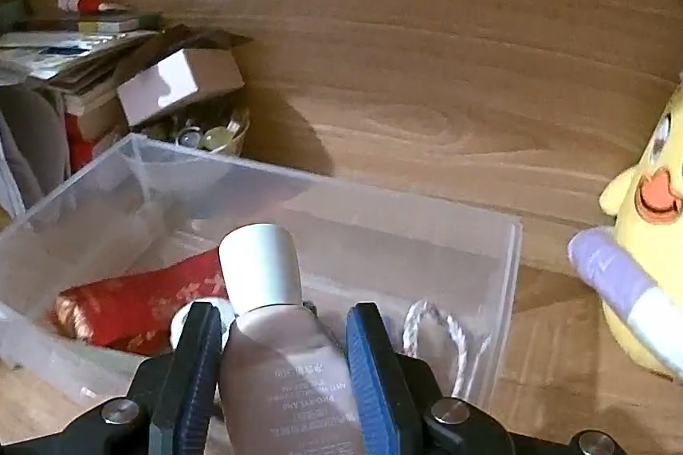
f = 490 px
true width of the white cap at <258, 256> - 2.0 cm.
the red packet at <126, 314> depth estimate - 26.7 cm.
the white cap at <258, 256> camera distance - 12.9 cm.
